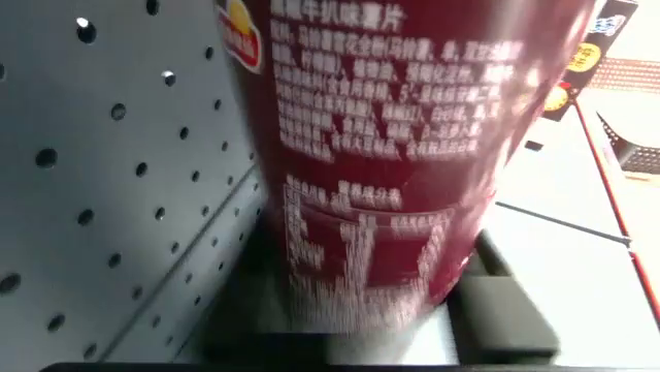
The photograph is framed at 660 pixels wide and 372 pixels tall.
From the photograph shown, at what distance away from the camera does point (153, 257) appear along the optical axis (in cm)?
14.9

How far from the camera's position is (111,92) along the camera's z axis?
4.04 inches

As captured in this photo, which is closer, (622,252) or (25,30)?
(25,30)

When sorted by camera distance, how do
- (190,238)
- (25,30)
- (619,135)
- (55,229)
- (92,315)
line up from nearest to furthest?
1. (25,30)
2. (55,229)
3. (92,315)
4. (190,238)
5. (619,135)

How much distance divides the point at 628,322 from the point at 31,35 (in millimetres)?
338

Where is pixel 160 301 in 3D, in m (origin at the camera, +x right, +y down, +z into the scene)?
(-0.082, 0.052, 0.164)

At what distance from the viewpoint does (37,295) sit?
99 millimetres

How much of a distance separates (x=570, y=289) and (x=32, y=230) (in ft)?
1.005

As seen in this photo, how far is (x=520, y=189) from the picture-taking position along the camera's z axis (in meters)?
0.326

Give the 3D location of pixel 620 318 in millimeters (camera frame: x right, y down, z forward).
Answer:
(200, 87, 236)

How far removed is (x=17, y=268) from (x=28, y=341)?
27 millimetres

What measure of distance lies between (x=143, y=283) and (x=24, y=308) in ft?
0.170

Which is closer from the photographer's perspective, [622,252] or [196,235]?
[196,235]

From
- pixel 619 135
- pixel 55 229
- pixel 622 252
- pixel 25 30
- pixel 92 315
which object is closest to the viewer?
pixel 25 30

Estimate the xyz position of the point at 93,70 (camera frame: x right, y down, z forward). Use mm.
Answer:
(-66, -34, 94)

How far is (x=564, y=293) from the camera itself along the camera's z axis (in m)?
0.244

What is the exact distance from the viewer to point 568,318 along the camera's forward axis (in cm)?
22.9

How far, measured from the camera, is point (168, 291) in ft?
0.554

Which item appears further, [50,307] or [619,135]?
[619,135]

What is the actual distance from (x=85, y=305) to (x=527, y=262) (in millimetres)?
276

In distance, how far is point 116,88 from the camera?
4.07 inches

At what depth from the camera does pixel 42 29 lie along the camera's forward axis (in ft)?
0.258

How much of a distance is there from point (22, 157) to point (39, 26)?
0.103 feet
